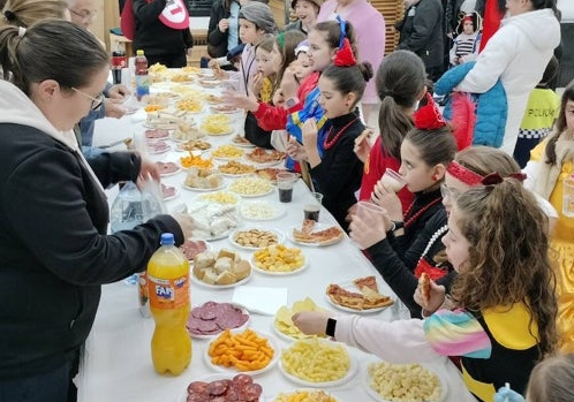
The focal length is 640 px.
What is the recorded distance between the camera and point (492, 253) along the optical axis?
164 cm

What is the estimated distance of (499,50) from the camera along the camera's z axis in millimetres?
4169

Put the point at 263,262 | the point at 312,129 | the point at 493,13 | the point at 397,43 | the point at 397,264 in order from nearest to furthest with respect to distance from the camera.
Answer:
the point at 397,264, the point at 263,262, the point at 312,129, the point at 493,13, the point at 397,43

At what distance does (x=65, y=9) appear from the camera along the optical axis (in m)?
2.62

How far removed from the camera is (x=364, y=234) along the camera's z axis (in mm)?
2010

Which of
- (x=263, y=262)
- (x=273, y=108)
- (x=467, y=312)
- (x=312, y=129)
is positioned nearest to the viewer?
(x=467, y=312)

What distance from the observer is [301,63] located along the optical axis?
3.78m

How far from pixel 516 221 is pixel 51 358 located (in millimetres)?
1305

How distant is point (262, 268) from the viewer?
2409 millimetres

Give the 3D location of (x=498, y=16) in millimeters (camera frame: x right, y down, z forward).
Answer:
(1815, -1583, 5375)

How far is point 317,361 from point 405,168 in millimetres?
920

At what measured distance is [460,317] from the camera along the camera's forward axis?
5.42 ft

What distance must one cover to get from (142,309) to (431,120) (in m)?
1.25

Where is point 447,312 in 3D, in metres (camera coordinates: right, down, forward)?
(0.43, 0.30, 1.69)

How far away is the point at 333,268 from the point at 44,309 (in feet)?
3.65

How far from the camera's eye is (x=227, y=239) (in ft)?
8.87

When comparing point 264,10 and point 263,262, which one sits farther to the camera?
point 264,10

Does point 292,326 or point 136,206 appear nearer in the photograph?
point 292,326

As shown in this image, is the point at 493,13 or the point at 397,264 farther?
the point at 493,13

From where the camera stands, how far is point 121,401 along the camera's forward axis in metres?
1.74

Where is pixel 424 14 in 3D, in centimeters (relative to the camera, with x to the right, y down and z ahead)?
(157, -212, 717)

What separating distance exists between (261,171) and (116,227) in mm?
1055

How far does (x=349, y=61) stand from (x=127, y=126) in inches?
72.2
